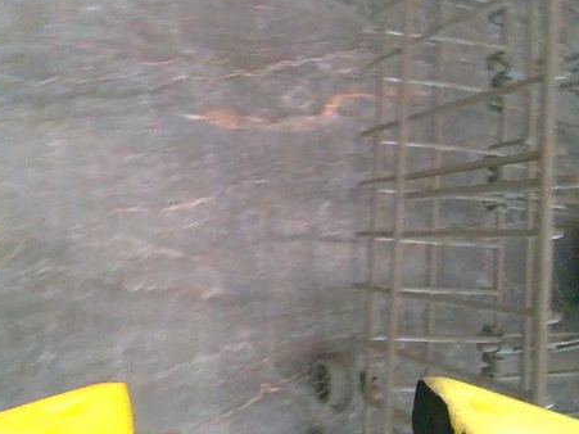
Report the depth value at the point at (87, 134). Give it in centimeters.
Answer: 26.4 cm
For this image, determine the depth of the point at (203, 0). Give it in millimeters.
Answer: 297 mm
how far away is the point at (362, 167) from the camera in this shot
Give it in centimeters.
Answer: 34.2 cm
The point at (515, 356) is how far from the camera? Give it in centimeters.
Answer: 39.7 cm
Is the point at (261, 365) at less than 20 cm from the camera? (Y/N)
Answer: N
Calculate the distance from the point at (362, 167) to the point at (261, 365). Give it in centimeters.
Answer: 14.4 cm
